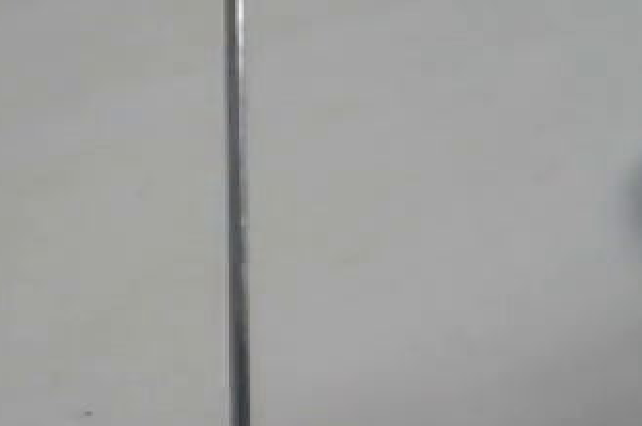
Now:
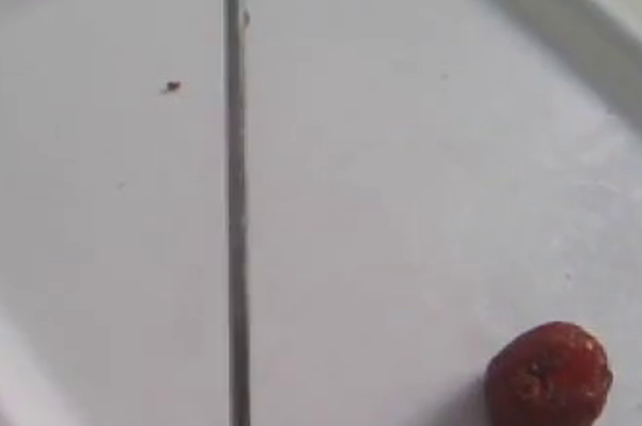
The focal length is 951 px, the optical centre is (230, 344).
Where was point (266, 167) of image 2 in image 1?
out of view
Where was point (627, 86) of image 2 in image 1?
out of view
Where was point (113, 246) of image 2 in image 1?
out of view
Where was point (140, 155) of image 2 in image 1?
out of view
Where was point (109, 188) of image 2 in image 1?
out of view
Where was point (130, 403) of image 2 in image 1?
out of view
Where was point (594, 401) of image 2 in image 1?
out of view
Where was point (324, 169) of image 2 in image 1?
out of view
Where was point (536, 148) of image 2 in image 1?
out of view
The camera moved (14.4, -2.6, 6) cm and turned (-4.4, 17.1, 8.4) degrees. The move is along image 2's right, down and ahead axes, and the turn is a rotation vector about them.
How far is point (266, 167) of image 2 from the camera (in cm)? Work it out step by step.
In image 1: out of view, so can't triangulate
Depth by eye ≈ 23.6 cm
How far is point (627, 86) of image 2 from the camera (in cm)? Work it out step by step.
In image 1: out of view, so can't triangulate
Depth by eye ≈ 25.3 cm
